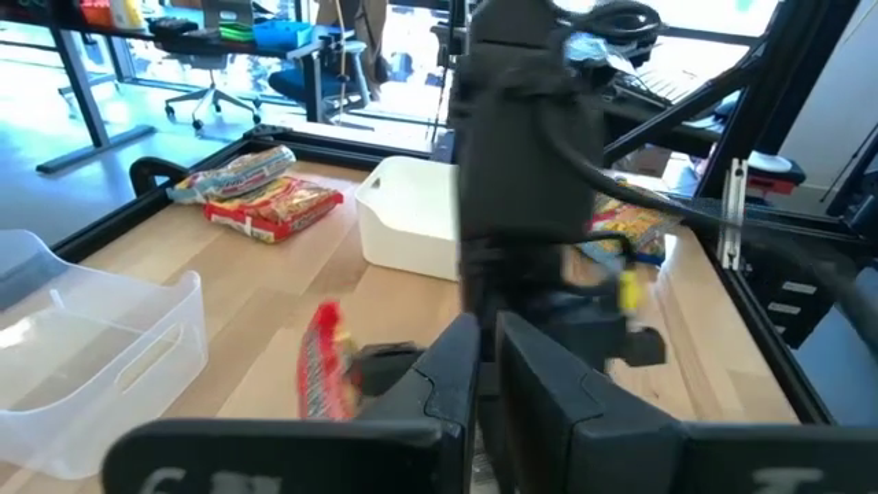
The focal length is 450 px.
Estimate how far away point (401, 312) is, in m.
0.45
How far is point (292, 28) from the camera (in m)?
1.95
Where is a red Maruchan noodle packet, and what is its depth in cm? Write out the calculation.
Location: (269, 213)
Opposite edges: (229, 226), (334, 189)
Size in the image = √((334 - 229)² + (226 - 189)²) = 111 px
Actual size ≈ 13.9 cm
Distance = focal length · actual size / size in the image = 450 · 13.9 / 111 = 56.4 cm
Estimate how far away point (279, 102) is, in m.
3.46
